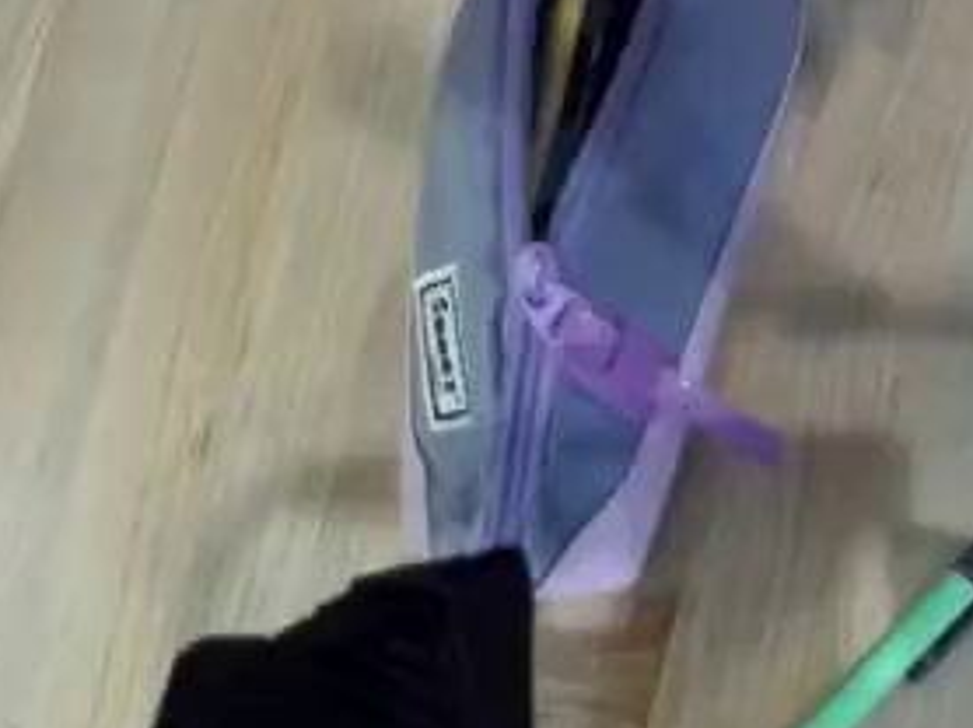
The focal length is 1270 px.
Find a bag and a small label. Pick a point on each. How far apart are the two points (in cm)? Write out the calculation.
Bag: at (610, 99), depth ~ 28.0 cm
Small label: at (446, 372), depth ~ 30.4 cm
Gap in the image plane ~ 6.9 cm
Depth gap = 30.4 - 28.0 = 2.4 cm
Total distance = sqrt(gap in the image plane**2 + depth gap**2) = sqrt(6.9**2 + 2.4**2) = 7.3 cm
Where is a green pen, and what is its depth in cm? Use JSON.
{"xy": [904, 656], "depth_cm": 34.8}
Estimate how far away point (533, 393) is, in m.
0.278
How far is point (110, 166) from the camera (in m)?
0.384
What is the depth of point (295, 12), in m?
0.382
